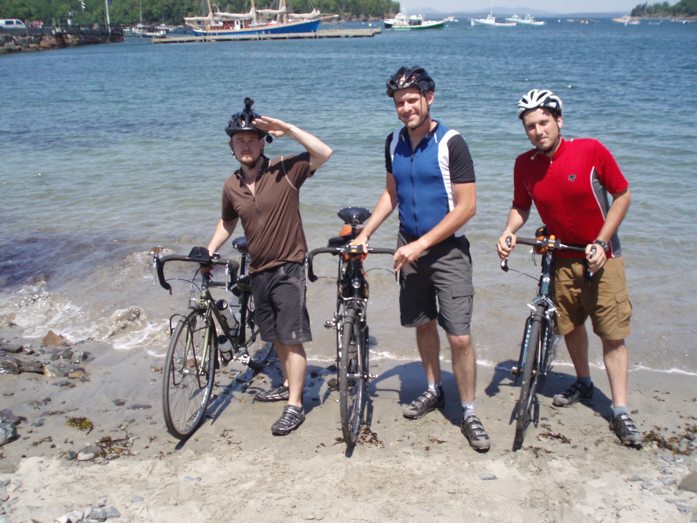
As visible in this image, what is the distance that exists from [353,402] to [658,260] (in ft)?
17.8

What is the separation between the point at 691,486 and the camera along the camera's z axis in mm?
3352

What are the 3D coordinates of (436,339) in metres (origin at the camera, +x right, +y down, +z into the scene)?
(0.66, 0.59, 4.19)

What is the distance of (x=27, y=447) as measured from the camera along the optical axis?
3867 mm

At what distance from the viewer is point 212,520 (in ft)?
10.4

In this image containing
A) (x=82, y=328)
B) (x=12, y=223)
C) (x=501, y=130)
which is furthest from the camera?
(x=501, y=130)

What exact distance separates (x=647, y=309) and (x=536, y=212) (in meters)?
3.45

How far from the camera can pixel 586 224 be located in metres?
3.72

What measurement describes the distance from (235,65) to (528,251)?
48.8 m

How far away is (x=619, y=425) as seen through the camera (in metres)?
3.85

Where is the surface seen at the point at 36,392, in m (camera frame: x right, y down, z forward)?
(-2.59, 1.09, 4.64)

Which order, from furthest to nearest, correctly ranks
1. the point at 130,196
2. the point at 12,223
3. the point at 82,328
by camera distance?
the point at 130,196 > the point at 12,223 > the point at 82,328

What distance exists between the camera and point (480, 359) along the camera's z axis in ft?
17.3

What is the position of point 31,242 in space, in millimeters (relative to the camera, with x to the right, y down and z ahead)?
(-4988, -297, 8797)

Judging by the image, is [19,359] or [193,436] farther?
[19,359]

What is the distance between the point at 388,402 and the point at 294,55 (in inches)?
2475

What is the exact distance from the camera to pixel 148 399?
15.0ft

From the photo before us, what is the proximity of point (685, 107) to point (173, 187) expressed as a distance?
58.3ft

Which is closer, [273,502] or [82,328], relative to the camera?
[273,502]

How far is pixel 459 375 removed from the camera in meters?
3.93

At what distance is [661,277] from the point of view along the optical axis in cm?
696

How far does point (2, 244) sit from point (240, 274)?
19.2 ft

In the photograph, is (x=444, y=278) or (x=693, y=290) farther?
(x=693, y=290)
